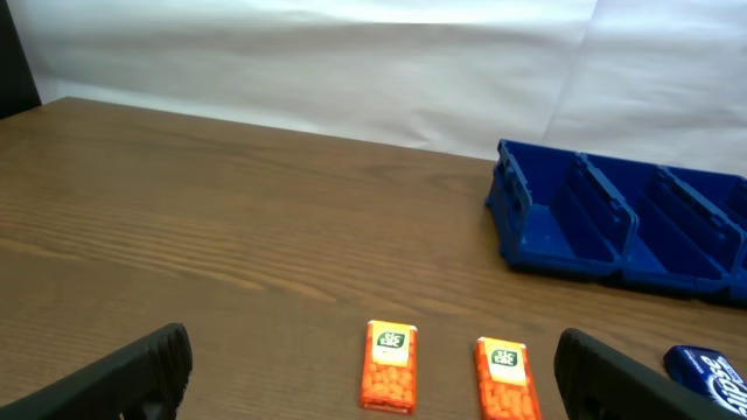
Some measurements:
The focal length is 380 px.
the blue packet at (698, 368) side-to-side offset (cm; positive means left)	-23.6
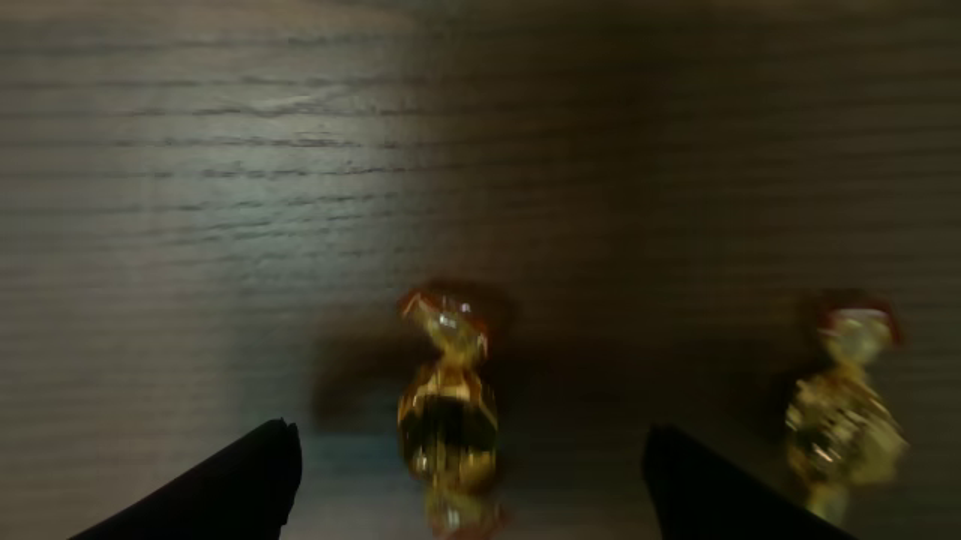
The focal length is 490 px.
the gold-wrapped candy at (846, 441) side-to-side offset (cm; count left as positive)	-7.3
